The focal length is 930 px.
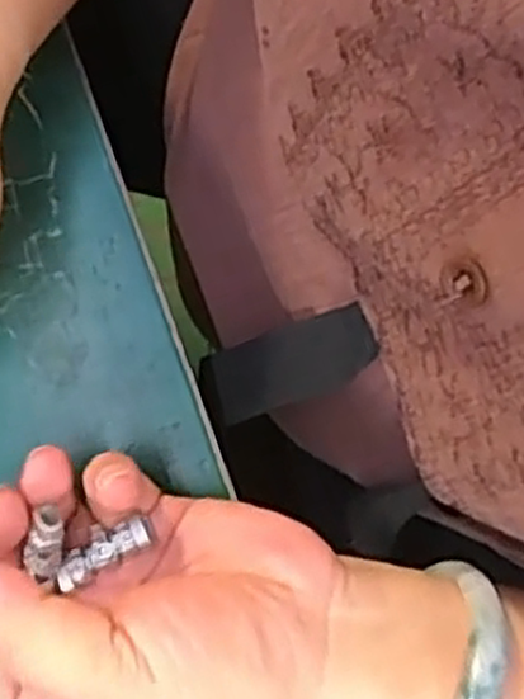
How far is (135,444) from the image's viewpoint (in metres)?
0.315

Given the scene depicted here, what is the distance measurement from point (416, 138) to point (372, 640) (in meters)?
0.130

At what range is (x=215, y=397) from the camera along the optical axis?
35.0 cm

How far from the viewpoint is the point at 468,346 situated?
23.8 cm

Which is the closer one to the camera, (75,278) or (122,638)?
(122,638)

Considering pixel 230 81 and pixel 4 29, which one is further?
pixel 230 81

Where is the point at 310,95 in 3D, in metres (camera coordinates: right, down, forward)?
(0.013, -0.069, 0.247)

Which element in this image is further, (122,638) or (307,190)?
(307,190)

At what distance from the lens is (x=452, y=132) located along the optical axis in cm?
21.6

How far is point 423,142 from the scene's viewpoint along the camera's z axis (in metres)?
0.221

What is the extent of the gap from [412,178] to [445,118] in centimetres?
1.8

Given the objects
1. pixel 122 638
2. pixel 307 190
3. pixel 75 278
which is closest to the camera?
pixel 122 638

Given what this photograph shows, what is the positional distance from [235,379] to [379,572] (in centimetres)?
9.8

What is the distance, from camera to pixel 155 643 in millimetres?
235

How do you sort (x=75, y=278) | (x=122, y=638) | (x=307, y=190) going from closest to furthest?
(x=122, y=638) < (x=307, y=190) < (x=75, y=278)

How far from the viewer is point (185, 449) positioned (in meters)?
0.314

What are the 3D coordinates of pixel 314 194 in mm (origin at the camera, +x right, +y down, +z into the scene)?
(15, -45, 266)

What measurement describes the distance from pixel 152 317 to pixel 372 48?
13.4 centimetres

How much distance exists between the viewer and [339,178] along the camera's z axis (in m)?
0.249

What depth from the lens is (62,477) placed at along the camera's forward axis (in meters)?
0.264

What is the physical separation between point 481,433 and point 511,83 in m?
0.092

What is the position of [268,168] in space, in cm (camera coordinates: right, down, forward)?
(0.2, -6.6, 33.3)

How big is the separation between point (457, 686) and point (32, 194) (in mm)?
199
